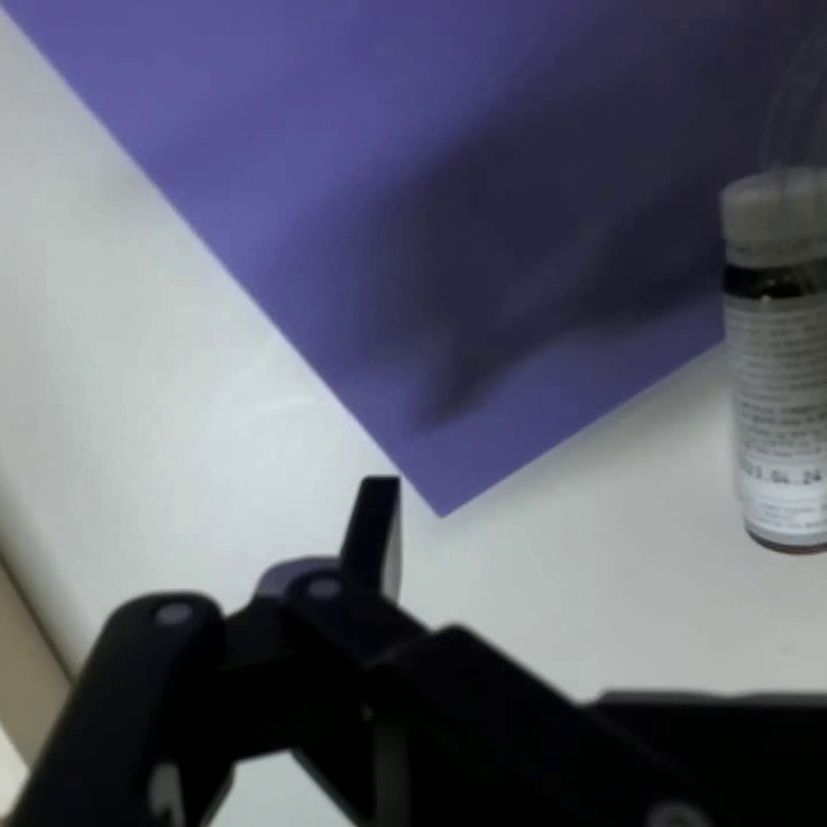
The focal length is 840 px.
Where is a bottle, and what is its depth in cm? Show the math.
Location: (791, 378)
Opposite edges: (782, 168), (799, 552)
Size in the image = √((799 − 782)² + (552 − 168)²) = 384 px
Physical size ≈ 8.1 cm
Distance = focal length × physical size / size in the image = 840 × 8.1 / 384 = 17.7 cm
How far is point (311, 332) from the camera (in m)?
0.189
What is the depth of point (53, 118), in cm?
17.4
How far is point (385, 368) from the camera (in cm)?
19.2
